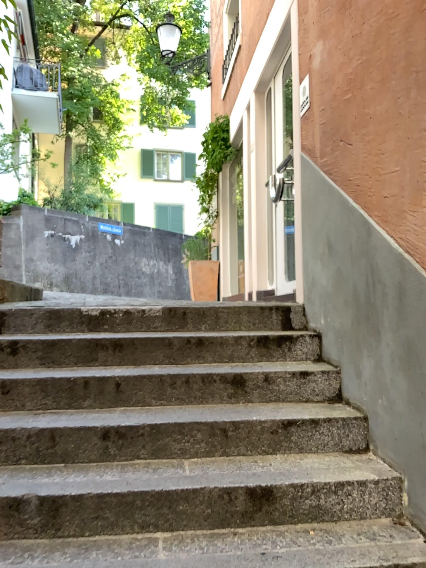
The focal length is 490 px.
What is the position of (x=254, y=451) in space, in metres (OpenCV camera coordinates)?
(0.18, 0.72, 2.09)

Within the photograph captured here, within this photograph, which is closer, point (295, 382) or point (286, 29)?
point (295, 382)

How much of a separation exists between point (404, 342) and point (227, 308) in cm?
140

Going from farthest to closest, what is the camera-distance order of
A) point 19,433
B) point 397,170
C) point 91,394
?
1. point 91,394
2. point 19,433
3. point 397,170

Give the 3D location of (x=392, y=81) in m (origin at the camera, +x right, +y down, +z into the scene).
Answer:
(0.72, -0.81, 1.95)

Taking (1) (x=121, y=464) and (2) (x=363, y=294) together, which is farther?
(2) (x=363, y=294)

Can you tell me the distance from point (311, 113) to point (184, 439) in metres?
2.05

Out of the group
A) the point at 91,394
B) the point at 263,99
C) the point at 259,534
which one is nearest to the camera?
the point at 259,534

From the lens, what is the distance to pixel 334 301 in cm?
259

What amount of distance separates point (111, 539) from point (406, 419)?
1.14 m

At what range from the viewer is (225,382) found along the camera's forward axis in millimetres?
2467

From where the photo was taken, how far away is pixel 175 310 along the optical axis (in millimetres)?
3044

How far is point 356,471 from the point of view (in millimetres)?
1898

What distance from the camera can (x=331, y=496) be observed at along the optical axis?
6.05 feet

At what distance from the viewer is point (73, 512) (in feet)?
5.70

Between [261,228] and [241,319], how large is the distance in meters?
1.78

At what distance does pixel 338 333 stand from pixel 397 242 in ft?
2.46

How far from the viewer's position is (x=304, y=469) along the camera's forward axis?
193cm

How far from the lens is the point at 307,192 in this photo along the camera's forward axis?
10.1 feet

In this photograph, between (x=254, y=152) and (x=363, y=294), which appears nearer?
(x=363, y=294)

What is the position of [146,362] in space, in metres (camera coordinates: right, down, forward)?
(-0.35, 0.42, 2.58)

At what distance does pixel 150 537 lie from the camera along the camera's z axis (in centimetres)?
169

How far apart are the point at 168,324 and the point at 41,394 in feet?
2.80
